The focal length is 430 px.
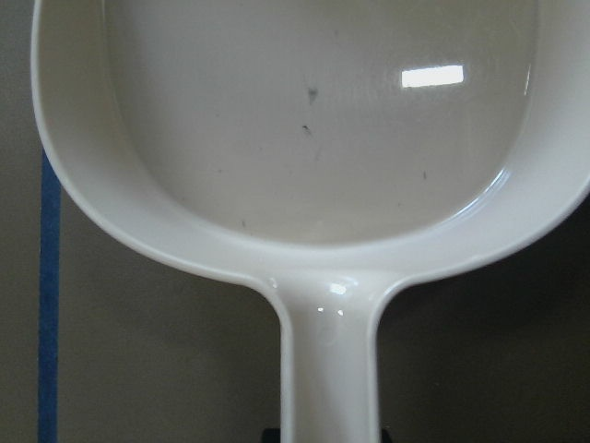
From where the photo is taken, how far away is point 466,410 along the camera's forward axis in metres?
0.199

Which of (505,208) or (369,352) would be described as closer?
(369,352)

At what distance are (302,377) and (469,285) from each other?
10.6 centimetres

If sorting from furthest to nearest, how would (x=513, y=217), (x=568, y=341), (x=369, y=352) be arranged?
(x=568, y=341), (x=513, y=217), (x=369, y=352)

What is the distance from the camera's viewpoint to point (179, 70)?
20.2 cm

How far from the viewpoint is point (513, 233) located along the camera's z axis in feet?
0.560

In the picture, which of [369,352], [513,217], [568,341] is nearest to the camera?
[369,352]

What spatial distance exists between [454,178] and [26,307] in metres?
0.215

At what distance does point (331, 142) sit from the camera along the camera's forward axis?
0.199 m

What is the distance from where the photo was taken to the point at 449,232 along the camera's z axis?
7.46 inches

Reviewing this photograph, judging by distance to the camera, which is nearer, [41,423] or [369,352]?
[369,352]

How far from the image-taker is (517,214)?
0.580ft

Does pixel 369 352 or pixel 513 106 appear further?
pixel 513 106

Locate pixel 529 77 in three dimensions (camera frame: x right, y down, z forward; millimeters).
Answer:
(108, -67, 197)

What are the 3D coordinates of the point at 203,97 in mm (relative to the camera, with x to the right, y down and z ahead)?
(-43, -60, 202)

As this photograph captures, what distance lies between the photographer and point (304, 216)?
0.654ft

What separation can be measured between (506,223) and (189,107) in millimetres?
150

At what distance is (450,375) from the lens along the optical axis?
0.200 metres

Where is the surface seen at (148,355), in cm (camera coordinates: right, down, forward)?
(-7.1, 6.4, 20.7)

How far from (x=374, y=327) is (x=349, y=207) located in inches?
2.64

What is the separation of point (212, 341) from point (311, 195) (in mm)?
85

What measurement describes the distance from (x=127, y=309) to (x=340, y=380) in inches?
4.79

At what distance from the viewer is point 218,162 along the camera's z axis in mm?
202
